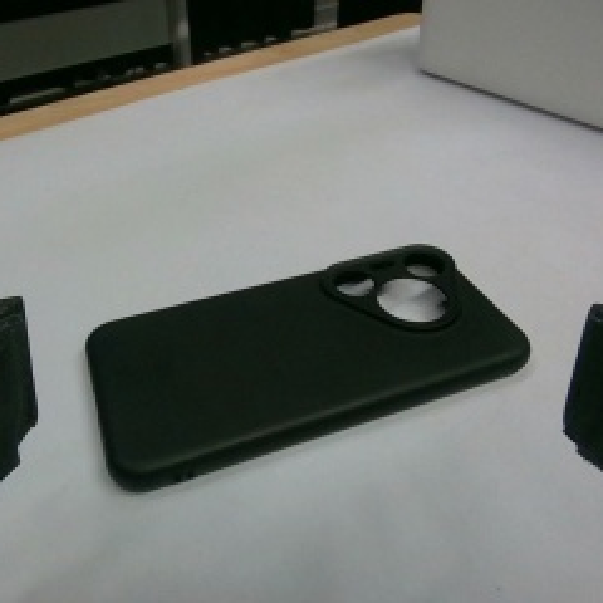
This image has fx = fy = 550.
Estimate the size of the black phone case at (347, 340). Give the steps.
True span: about 15.9 cm
Opposite edges: (100, 415), (485, 299)
Span in the image = sqrt((485 - 100)^2 + (415 - 299)^2) = 402 px
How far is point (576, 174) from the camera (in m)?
0.326
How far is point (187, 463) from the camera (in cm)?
17.2
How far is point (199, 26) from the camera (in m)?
2.296
